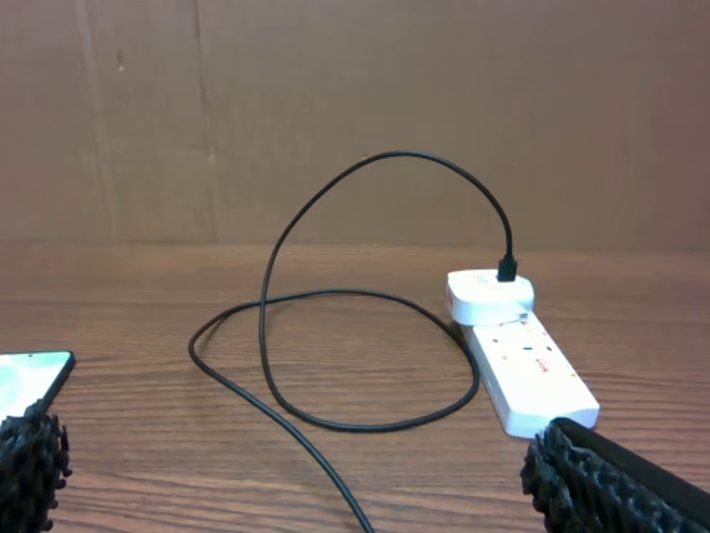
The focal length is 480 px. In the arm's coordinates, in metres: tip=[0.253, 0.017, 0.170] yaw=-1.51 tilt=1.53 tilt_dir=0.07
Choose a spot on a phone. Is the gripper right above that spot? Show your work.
Phone: pixel (19, 378)
Where the gripper would land: below the image
Offset right in the image ~ -0.239 m
Offset up in the image ~ 0.229 m
Image right, in the arm's axes = (cos(yaw), sin(yaw)) = (cos(-1.51), sin(-1.51)) = (0.061, -0.998)
Image up, in the arm's axes = (-sin(yaw), cos(yaw)) = (0.998, 0.061)
Move = offset right * image right + offset up * image up = -0.239 * (0.061, -0.998) + 0.229 * (0.998, 0.061) = (0.214, 0.252) m
Target = tip + move = (0.253, 0.017) + (0.214, 0.252) = (0.467, 0.269) m
Length of the move = sqrt(0.214**2 + 0.252**2) = 0.331 m
Lined up (within 0.02 m)? 0.331 >= 0.02, so no
